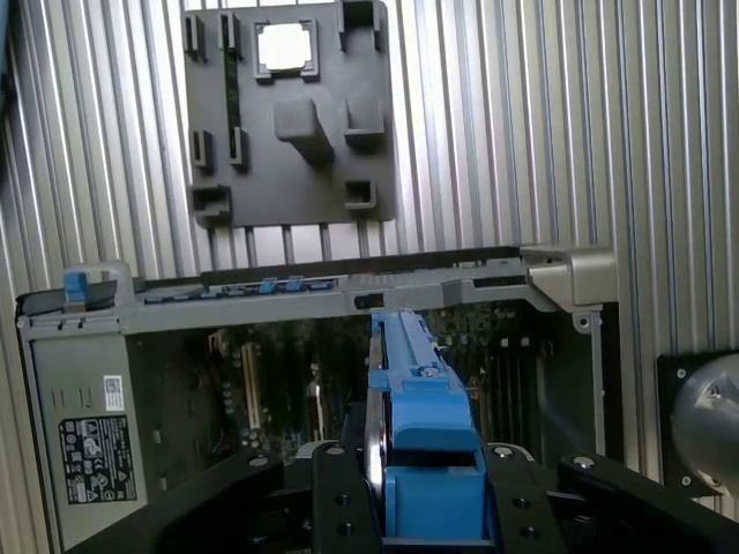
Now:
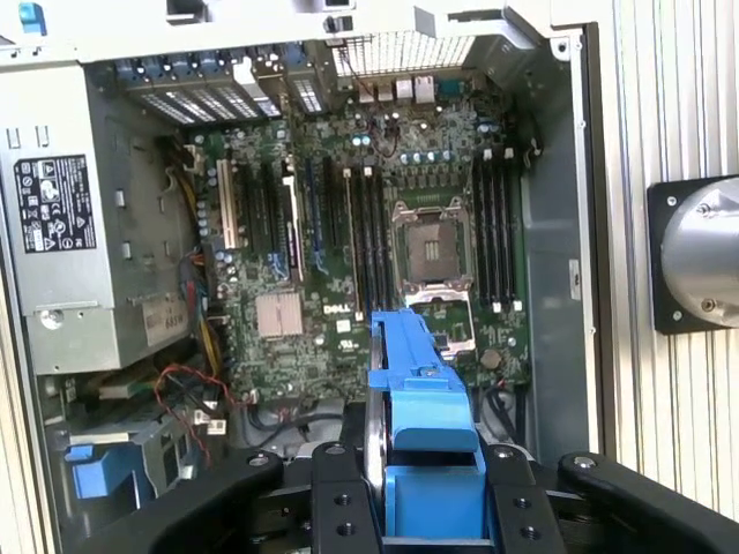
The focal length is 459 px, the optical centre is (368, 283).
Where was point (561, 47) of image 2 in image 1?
[583, 321]
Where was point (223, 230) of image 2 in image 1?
[247, 408]
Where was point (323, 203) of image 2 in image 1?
[345, 383]
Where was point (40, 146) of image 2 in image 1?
[84, 406]
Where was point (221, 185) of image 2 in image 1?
[245, 368]
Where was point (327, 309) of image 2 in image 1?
hidden
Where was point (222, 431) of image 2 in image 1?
out of view
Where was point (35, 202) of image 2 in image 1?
[78, 458]
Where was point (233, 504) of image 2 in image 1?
on the gripper
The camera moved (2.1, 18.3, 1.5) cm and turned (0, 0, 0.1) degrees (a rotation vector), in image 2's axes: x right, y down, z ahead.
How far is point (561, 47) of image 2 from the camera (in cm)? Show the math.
Match in image 1: (583, 321)
Lens distortion: small
With the camera's turn undone = (583, 321) rotated by (0, 0, -0.1) degrees = (583, 321)
Disparity in y = 321 - 47 = 274 px
Pixels from centre = 321 - 283 = 38 px
Depth = (focal length * move down - pixels from centre * move ahead) / disparity = (459 * 18.3 - 38 * 1.5) / 274 = (8399.7 - 57) / 274 = 8342.7 / 274 = 30.4 cm
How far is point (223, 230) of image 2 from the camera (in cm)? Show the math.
Match in image 1: (247, 408)
Lens distortion: small
With the camera's turn undone = (247, 408) rotated by (0, 0, -0.1) degrees = (247, 408)
Disparity in y = 408 - 230 = 178 px
Pixels from centre = 408 - 283 = 125 px
Depth = (focal length * move down - pixels from centre * move ahead) / disparity = (459 * 18.3 - 125 * 1.5) / 178 = (8399.7 - 187.5) / 178 = 8212.2 / 178 = 46.1 cm
